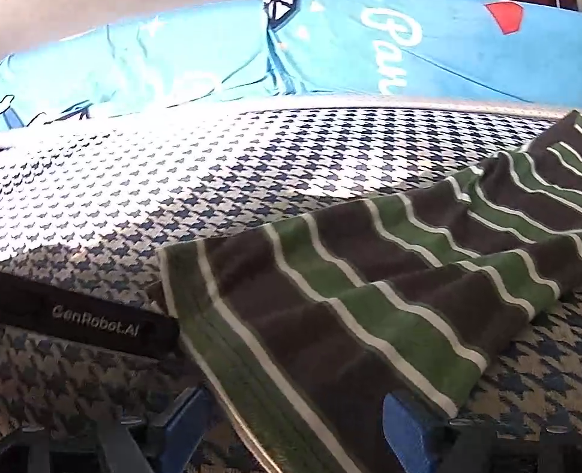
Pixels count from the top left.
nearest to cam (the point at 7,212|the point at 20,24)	the point at 7,212
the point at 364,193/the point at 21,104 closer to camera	the point at 364,193
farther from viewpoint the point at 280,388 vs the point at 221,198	the point at 221,198
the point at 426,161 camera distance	0.418 meters
